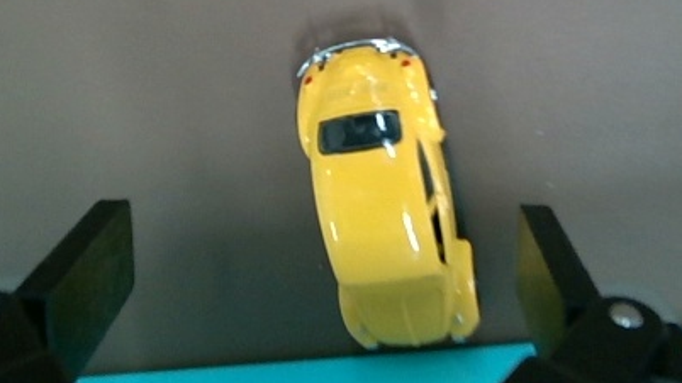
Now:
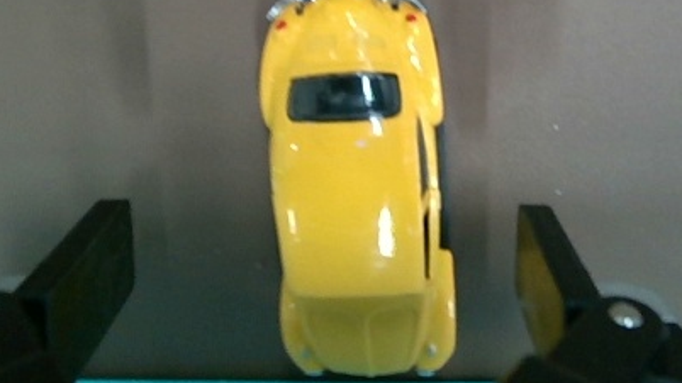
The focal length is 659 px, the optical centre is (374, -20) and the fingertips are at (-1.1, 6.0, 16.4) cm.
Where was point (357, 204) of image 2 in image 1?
[378, 211]
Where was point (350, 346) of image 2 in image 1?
[394, 322]
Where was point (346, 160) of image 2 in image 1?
[368, 179]
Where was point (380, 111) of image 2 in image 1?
[390, 138]
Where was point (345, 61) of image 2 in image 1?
[358, 104]
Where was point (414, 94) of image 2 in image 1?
[414, 122]
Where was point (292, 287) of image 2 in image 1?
[340, 279]
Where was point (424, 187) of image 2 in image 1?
[430, 193]
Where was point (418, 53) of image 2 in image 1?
[416, 89]
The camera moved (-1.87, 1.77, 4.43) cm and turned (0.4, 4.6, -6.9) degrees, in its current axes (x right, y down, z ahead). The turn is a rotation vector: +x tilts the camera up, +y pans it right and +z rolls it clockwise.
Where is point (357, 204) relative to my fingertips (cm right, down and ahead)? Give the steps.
Match in image 1: (378, 211)
Lens distortion: small
Without the rotation = (378, 211) rotated by (-0.4, -4.6, 6.9) degrees = (297, 213)
Disparity in x = 297 - 357 = -60 px
Pixels from centre = 297 - 374 = -77 px
Depth = (focal length * move right - pixels from centre * move ahead) / disparity = (659 * (-1.87) - (-77) * 4.43) / (-60) = (-1232.33 - (-341.11)) / (-60) = -891.22 / (-60) = 14.9 cm
Right of the camera = (x - centre x) * depth / focal length = (357 - 374) * 14.9 / 659 = -0.4 cm
Down from the camera = (y - centre y) * depth / focal length = (204 - (-20)) * 14.9 / 659 = 5.1 cm
Offset = (right, down, depth) - fingertips = (-0.4, 5.1, 14.9) - (-1.1, 6.0, 16.4) = (0.7, -0.9, -1.5) cm
Would closing now pinch that exact spot? maybe
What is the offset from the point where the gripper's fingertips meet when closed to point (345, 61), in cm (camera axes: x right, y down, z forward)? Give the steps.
Match in image 1: (358, 104)
Lens distortion: small
Without the rotation = (358, 104) rotated by (-0.4, -4.6, 6.9) degrees = (290, 103)
Disparity in x = 290 - 345 = -55 px
Pixels from centre = 290 - 374 = -84 px
Depth = (focal length * move right - pixels from centre * move ahead) / disparity = (659 * (-1.87) - (-84) * 4.43) / (-55) = (-1232.33 - (-372.12)) / (-55) = -860.21 / (-55) = 15.6 cm
Right of the camera = (x - centre x) * depth / focal length = (345 - 374) * 15.6 / 659 = -0.7 cm
Down from the camera = (y - centre y) * depth / focal length = (61 - (-20)) * 15.6 / 659 = 1.9 cm
Offset = (right, down, depth) - fingertips = (-0.7, 1.9, 15.6) - (-1.1, 6.0, 16.4) = (0.4, -4.1, -0.8) cm
Would closing now pinch that exact spot? no
